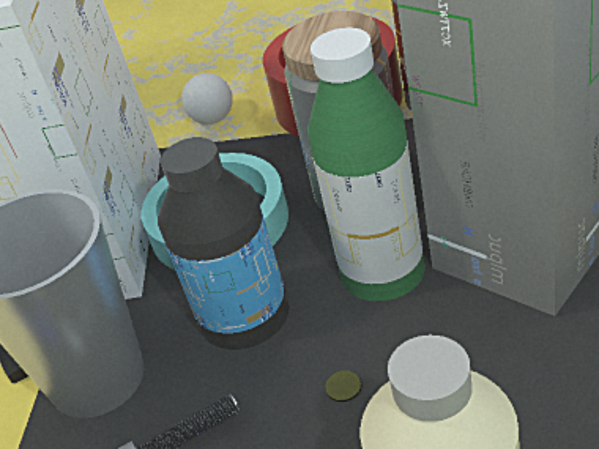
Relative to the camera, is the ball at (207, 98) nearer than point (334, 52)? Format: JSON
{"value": false}
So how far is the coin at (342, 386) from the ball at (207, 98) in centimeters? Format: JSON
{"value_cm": 28.2}
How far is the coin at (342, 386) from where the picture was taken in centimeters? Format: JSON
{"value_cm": 47.8}
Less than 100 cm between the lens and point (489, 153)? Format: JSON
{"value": true}
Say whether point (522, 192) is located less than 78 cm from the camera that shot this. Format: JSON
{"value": true}
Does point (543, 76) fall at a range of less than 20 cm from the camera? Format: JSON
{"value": false}
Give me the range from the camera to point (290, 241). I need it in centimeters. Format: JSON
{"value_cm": 57.6}
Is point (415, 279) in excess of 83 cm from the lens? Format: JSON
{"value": false}
